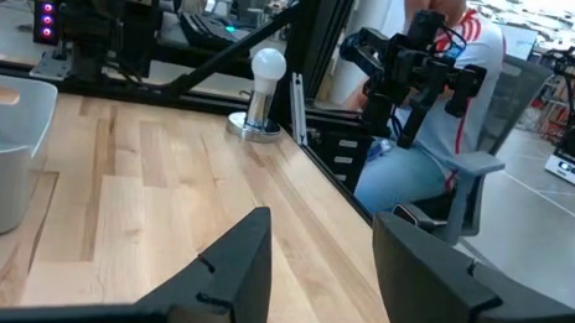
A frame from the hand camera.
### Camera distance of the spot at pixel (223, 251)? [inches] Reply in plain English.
3.1in from the camera.

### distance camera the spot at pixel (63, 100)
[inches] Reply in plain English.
Estimated at 27.4in.

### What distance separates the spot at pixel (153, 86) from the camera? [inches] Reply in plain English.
I'd estimate 31.9in.

